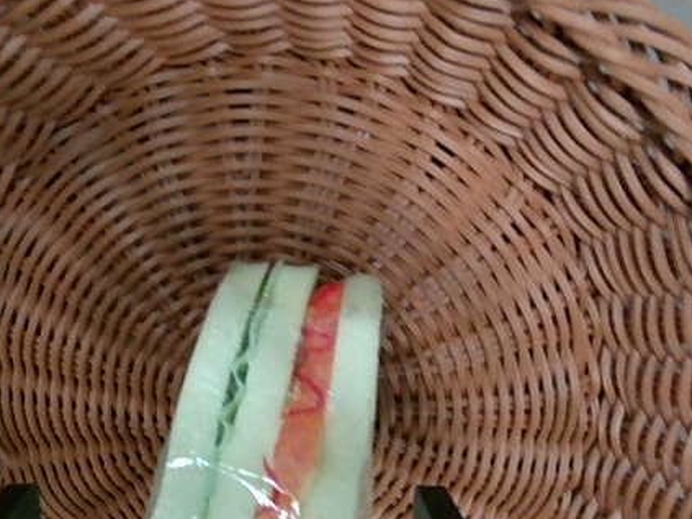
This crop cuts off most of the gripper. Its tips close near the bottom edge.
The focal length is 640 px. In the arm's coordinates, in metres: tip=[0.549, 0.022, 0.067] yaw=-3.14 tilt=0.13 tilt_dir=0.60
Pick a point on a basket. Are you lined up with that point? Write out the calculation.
Basket: pixel (146, 90)
Going straight down, the gripper lands at: (232, 495)
Offset right in the picture ≈ -0.033 m
Offset up in the picture ≈ 0.103 m
Picture right, in the arm's axes = (cos(yaw), sin(yaw)) = (cos(-3.14), sin(-3.14)) = (-1.000, -0.002)
Picture up, in the arm's axes = (-sin(yaw), cos(yaw)) = (0.002, -1.000)
Move = offset right · picture right + offset up · picture up = -0.033 · (-1.000, -0.002) + 0.103 · (0.002, -1.000) = (0.033, -0.103) m
Goal = tip + move = (0.549, 0.022) + (0.033, -0.103) = (0.582, -0.081) m
Length of the move = √(0.033² + (-0.103)²) = 0.108 m
Lined up (within 0.02 m)? 0.108 ≥ 0.02, so no
